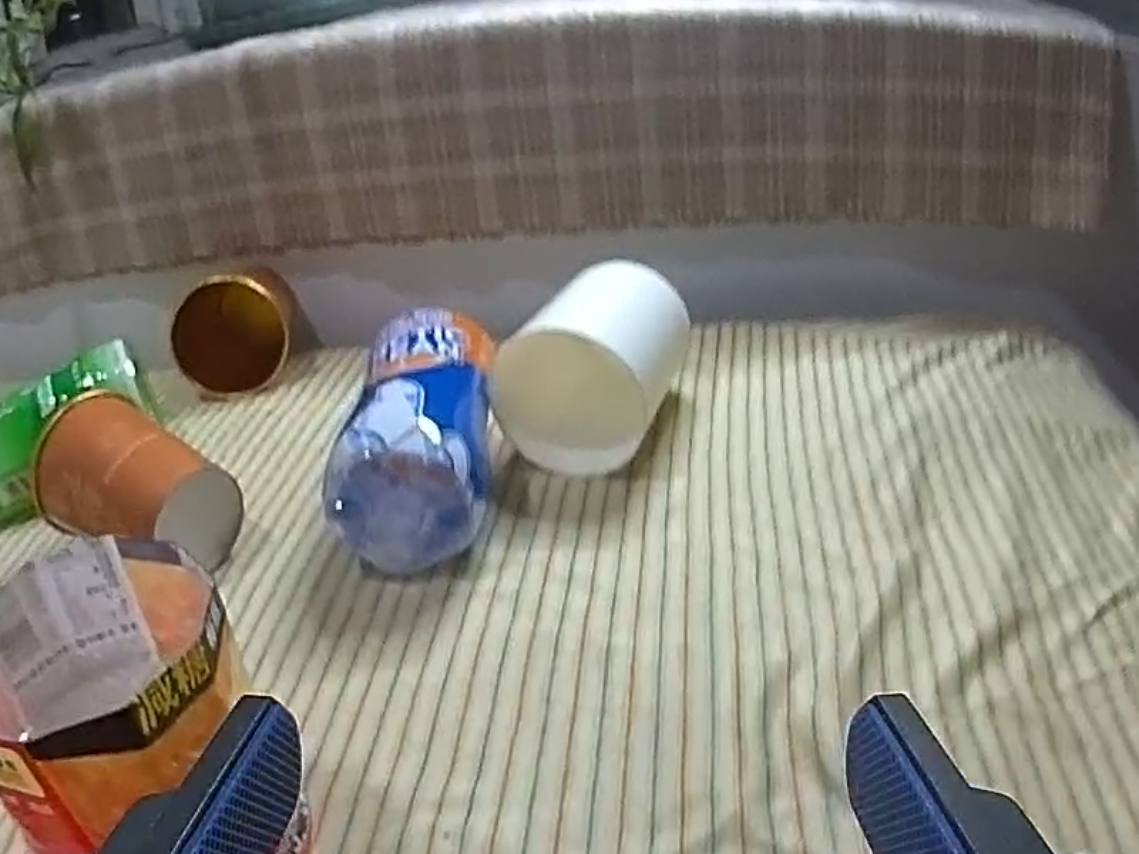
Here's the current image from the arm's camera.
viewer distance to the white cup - 366mm
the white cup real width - 66mm
